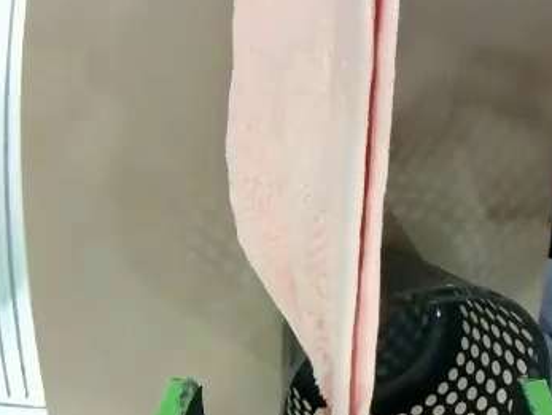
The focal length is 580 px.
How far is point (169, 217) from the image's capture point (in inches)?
23.03

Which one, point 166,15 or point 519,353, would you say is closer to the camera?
point 519,353

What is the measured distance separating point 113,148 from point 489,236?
0.42m

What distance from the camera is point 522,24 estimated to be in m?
0.58

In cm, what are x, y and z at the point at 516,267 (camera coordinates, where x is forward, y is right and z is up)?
(63.4, 28.2, -7.0)

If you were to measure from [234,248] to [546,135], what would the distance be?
0.37 m

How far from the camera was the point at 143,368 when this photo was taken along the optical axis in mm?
615

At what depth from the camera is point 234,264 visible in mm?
601

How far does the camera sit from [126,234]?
584 mm

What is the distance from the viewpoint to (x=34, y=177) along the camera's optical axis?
563 mm

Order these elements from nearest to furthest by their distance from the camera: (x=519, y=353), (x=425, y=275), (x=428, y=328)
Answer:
(x=425, y=275) → (x=519, y=353) → (x=428, y=328)

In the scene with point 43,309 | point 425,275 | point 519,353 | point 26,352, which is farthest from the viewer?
point 26,352

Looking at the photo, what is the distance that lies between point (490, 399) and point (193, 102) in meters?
0.42

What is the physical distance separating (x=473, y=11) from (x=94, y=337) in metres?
0.54

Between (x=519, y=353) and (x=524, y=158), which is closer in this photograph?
(x=519, y=353)

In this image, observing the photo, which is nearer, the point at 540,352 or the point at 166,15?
the point at 540,352

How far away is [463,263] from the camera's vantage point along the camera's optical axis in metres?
0.63

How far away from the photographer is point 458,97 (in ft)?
1.93

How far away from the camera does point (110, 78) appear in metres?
0.55

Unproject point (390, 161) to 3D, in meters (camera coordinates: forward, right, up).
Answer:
(0.598, 0.120, 0.049)

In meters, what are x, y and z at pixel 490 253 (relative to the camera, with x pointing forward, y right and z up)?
(0.627, 0.246, -0.052)

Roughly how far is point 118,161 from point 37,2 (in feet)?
0.61

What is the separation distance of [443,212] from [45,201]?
1.397 ft
